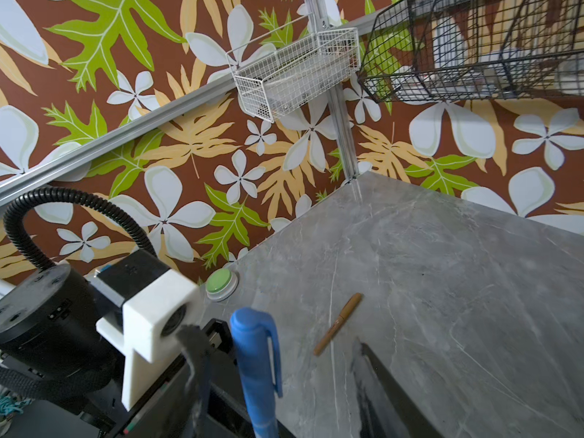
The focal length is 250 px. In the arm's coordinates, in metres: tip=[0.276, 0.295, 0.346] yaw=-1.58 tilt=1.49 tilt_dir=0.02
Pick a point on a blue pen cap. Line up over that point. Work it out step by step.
Blue pen cap: at (252, 324)
Going straight down, the gripper lands at: (277, 358)
Gap right in the image ≈ -0.004 m
Gap up in the image ≈ 0.004 m
Image right, in the arm's axes = (cos(yaw), sin(yaw)) = (cos(-1.58), sin(-1.58)) = (-0.009, -1.000)
Image up, in the arm's axes = (-sin(yaw), cos(yaw)) = (1.000, -0.009)
Move = gap right × image right + gap up × image up = -0.004 × (-0.009, -1.000) + 0.004 × (1.000, -0.009) = (0.004, 0.004) m
Goal = tip + move = (0.276, 0.295) + (0.004, 0.004) = (0.280, 0.299) m
Distance to move = √(0.004² + 0.004²) = 0.006 m
Lined up to begin with (within 0.02 m)? 0.006 < 0.02, so yes
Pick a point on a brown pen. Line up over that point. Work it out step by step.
Brown pen: at (344, 314)
Going straight down, the gripper lands at: (277, 358)
Gap right in the image ≈ 0.017 m
Gap up in the image ≈ 0.252 m
Image right, in the arm's axes = (cos(yaw), sin(yaw)) = (cos(-1.58), sin(-1.58)) = (-0.009, -1.000)
Image up, in the arm's axes = (-sin(yaw), cos(yaw)) = (1.000, -0.009)
Move = gap right × image right + gap up × image up = 0.017 × (-0.009, -1.000) + 0.252 × (1.000, -0.009) = (0.252, -0.019) m
Goal = tip + move = (0.276, 0.295) + (0.252, -0.019) = (0.528, 0.276) m
Distance to move = √(0.252² + (-0.019)²) = 0.253 m
Lined up to begin with (within 0.02 m)? 0.253 ≥ 0.02, so no
